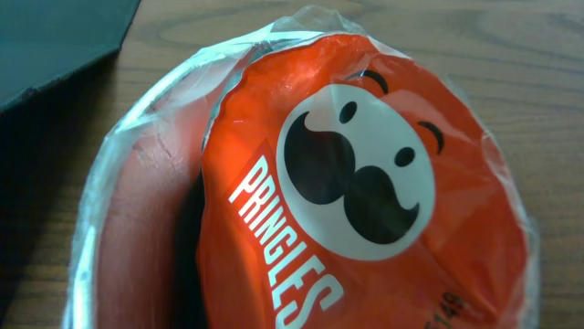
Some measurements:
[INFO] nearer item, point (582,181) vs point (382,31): Point (582,181).
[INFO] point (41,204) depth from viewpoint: 146 mm.
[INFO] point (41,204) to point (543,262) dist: 244 mm.
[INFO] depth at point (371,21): 215 mm.
